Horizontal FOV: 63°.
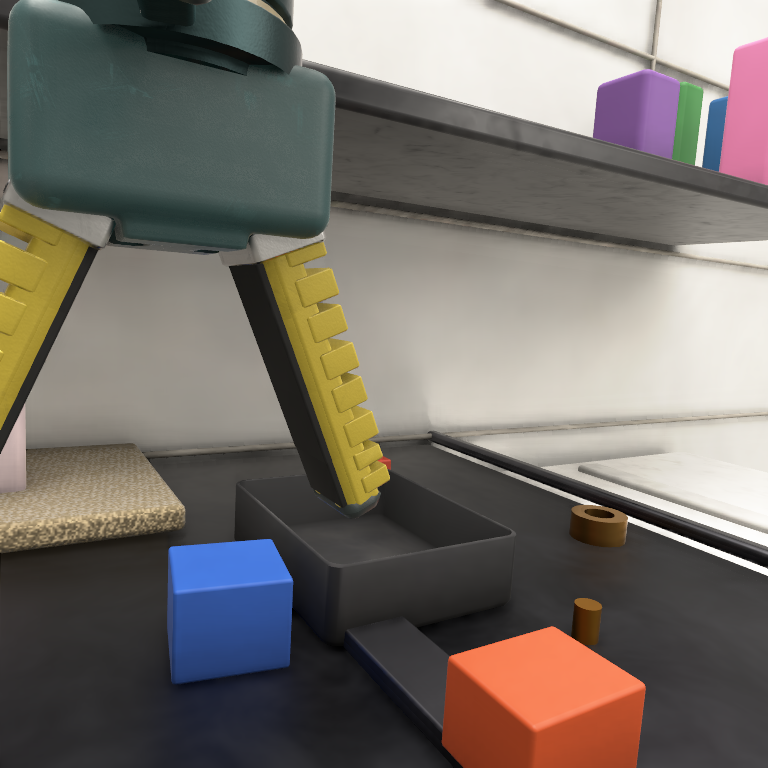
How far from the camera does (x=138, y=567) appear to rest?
447 millimetres

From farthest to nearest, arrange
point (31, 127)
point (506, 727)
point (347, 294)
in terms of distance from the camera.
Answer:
point (347, 294) → point (506, 727) → point (31, 127)

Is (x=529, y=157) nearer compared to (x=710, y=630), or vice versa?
(x=710, y=630)

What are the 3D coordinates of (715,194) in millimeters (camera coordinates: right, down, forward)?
(351, -201, 667)

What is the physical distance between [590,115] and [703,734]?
90.7cm

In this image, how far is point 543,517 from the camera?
61.0cm

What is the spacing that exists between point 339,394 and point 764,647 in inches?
13.79

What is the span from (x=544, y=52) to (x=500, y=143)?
50.8 centimetres

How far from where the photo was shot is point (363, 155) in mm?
580

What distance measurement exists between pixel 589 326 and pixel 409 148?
0.598 metres

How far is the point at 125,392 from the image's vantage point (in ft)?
2.248

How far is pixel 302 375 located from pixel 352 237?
631mm

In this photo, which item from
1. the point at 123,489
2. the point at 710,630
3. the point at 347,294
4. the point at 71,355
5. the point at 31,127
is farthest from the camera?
the point at 347,294

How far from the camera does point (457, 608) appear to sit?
39.6cm

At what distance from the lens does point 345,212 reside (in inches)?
31.03

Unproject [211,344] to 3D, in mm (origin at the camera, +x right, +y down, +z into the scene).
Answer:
(-199, -46, 726)

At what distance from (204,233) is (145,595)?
0.317 metres

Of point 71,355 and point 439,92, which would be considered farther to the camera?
point 439,92

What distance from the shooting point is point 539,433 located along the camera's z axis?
1014 millimetres

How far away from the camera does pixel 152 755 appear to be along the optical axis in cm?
26.7

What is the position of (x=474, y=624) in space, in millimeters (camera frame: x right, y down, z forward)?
(57, 151, 394)

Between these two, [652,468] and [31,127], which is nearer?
[31,127]

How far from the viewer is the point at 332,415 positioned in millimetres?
199
